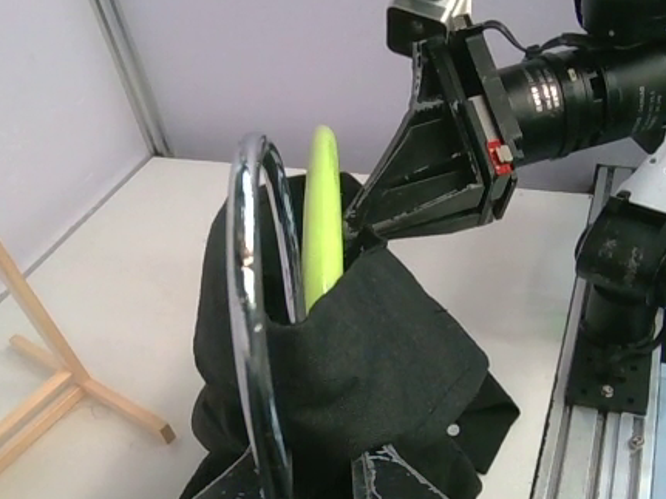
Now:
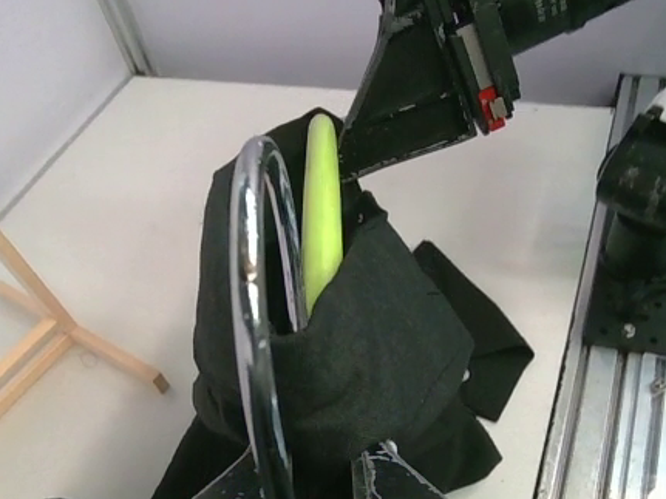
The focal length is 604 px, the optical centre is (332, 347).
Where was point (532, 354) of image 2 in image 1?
[518, 412]
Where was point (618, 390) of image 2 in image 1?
[599, 446]
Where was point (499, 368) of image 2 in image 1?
[487, 424]
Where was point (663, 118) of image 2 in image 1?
[631, 200]
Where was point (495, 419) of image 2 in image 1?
[484, 471]
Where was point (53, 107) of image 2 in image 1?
[78, 181]
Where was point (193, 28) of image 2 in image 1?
[211, 115]
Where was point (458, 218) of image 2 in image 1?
[450, 288]
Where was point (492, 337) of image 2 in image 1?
[480, 395]
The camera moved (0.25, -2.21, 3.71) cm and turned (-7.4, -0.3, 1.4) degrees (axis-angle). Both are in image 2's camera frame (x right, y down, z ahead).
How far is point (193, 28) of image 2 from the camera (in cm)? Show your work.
In image 1: (211, 115)
Lens distortion: small
Without the rotation = (211, 115) rotated by (7.4, 0.3, -1.4) degrees = (200, 24)
Parallax in x = 200 - 193 = 7 px, too small to triangulate
Depth by eye ≈ 89.4 cm
